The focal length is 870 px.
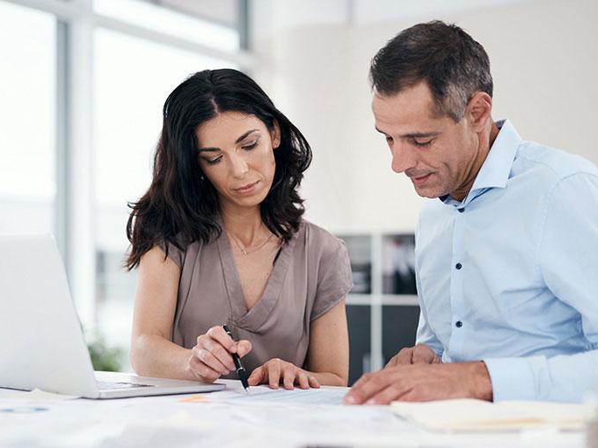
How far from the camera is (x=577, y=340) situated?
1.81m

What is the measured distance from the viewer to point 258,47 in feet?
22.2

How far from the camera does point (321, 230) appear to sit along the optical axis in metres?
2.50

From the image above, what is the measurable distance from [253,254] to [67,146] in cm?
323

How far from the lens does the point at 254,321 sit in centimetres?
230

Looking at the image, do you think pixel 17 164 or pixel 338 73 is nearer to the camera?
pixel 17 164

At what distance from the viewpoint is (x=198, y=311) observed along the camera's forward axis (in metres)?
2.33

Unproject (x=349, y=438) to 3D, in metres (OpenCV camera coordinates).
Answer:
(0.06, 0.28, 1.13)

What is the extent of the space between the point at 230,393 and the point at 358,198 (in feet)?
16.0

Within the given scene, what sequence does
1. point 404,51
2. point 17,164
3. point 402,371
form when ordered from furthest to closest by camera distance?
point 17,164
point 404,51
point 402,371

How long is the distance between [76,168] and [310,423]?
433cm

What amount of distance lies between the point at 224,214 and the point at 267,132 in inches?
10.8

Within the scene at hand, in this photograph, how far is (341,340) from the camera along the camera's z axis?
2.40 m

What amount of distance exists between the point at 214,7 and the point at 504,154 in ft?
16.1

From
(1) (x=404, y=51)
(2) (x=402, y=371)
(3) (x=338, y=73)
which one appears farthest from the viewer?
(3) (x=338, y=73)

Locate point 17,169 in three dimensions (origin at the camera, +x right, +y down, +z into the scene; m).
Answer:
(-1.60, -0.31, 5.00)

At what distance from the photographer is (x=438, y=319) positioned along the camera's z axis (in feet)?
6.76

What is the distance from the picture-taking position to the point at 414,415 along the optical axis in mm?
1234

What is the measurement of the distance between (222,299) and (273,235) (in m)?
0.25

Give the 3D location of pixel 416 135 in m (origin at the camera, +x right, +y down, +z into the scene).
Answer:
(0.24, -0.18, 1.81)

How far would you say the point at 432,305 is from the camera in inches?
81.7

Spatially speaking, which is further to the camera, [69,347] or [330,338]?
[330,338]

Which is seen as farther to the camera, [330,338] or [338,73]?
[338,73]
